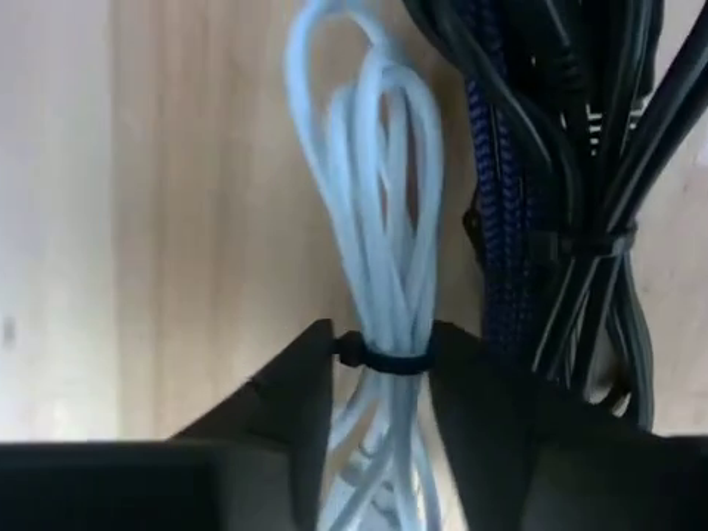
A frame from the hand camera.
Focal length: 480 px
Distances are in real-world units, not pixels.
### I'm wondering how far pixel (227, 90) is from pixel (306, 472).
0.070 meters

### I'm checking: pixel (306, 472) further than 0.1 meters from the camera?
no

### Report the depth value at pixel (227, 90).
0.093 meters

